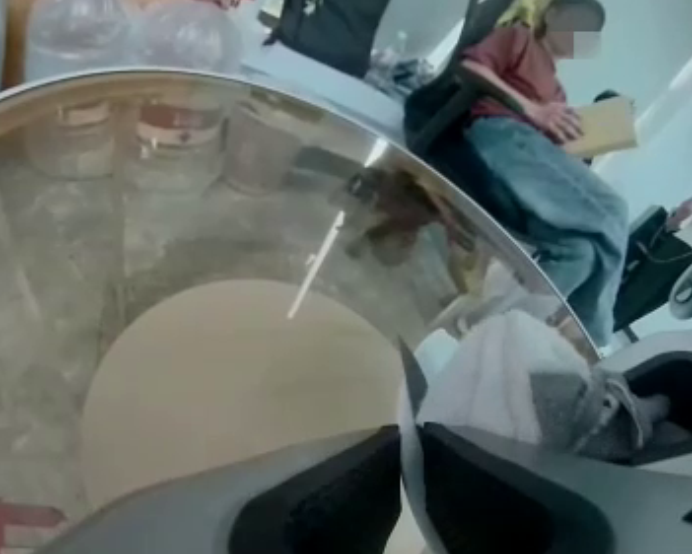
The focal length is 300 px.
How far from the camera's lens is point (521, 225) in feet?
2.593

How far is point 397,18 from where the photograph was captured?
1044mm

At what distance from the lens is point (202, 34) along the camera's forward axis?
0.565 meters

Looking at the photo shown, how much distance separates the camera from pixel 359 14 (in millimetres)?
940

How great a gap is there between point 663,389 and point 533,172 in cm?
79.5

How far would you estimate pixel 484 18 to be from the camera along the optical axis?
795mm

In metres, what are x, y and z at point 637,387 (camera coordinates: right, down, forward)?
(0.159, 0.063, 0.112)

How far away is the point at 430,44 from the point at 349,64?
1.659ft

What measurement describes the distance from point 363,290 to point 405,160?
0.749 feet

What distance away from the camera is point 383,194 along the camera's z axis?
43.8 cm

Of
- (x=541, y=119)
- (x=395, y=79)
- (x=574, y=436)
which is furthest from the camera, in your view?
(x=395, y=79)

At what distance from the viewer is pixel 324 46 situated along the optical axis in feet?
3.127

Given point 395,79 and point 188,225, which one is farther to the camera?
point 395,79

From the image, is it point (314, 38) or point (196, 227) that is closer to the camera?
point (196, 227)

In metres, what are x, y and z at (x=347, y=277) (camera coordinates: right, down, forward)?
(0.003, 0.000, 0.511)

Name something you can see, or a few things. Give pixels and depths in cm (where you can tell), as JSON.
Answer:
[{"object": "seated person", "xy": [521, 103]}, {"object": "black bag", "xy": [334, 8], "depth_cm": 89.0}]

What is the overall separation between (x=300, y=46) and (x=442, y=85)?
520 mm

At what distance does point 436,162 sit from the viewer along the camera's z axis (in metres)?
0.879
